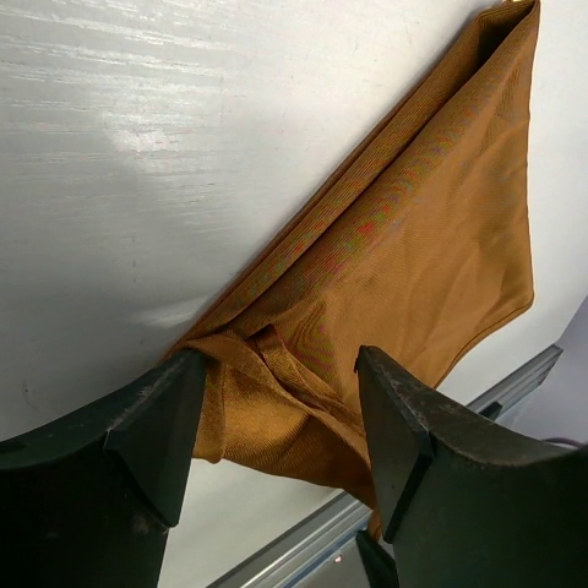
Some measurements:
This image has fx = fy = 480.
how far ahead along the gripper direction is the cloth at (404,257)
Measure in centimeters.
6.1
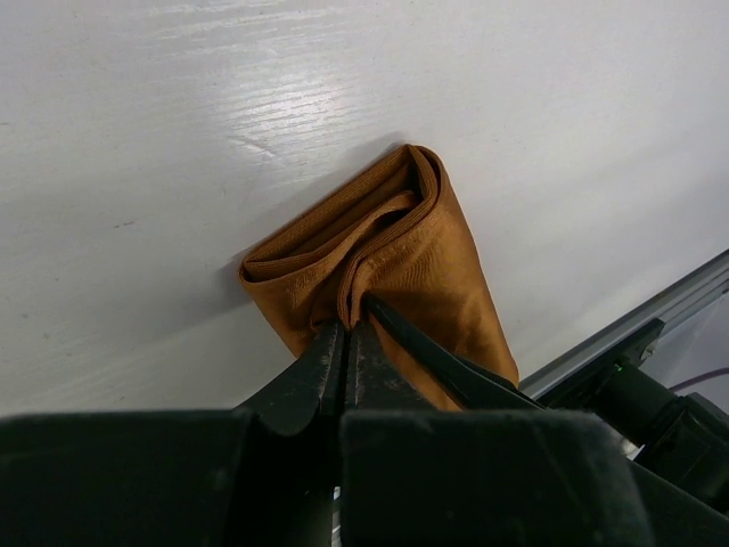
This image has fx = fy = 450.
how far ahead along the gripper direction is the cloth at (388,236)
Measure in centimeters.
2.6
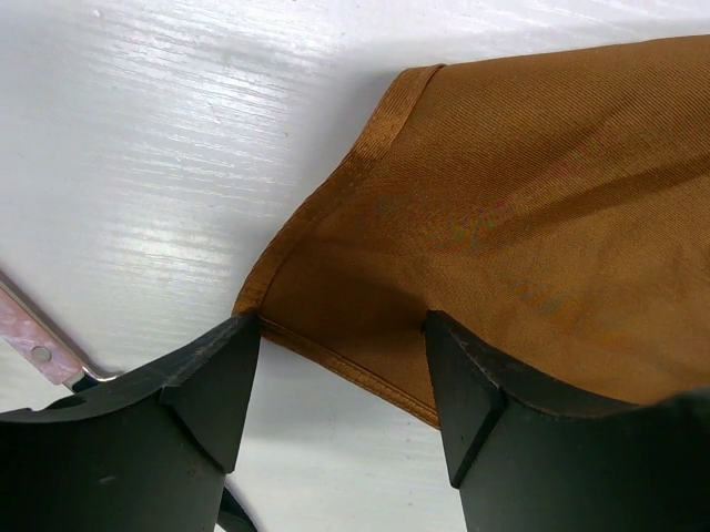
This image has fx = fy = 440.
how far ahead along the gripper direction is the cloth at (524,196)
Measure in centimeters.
2.5
